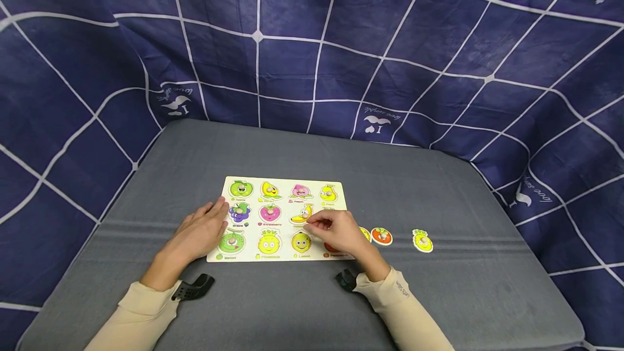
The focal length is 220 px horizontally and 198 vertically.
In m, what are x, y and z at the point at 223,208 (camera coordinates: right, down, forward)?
(-0.198, 0.079, 0.479)

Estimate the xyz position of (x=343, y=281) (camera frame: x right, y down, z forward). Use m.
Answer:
(0.051, 0.220, 0.419)

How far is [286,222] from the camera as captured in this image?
50.1 centimetres

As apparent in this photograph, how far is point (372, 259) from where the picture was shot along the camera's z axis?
386 mm

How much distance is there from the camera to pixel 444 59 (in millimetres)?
520

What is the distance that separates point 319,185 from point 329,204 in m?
0.068

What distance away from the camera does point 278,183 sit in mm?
569

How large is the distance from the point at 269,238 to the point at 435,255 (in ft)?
1.270

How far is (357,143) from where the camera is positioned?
759 mm

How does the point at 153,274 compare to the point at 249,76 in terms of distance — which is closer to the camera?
the point at 153,274

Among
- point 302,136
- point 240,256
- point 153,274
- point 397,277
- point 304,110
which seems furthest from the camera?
point 302,136

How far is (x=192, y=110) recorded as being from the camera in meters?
0.649

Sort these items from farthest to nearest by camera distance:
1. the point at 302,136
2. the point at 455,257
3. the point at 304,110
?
the point at 302,136
the point at 304,110
the point at 455,257

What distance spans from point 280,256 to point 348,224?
0.527 ft

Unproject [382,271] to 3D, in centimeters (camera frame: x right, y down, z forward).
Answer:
(11.3, 18.0, 37.9)

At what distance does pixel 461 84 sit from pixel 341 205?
46.4 centimetres

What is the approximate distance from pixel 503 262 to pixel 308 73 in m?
0.708

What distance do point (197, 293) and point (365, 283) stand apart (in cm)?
28.2

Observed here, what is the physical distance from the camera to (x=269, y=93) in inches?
22.83

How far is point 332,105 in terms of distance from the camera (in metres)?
0.670

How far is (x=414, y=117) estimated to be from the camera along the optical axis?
0.696m

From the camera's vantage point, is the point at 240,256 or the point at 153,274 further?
the point at 240,256
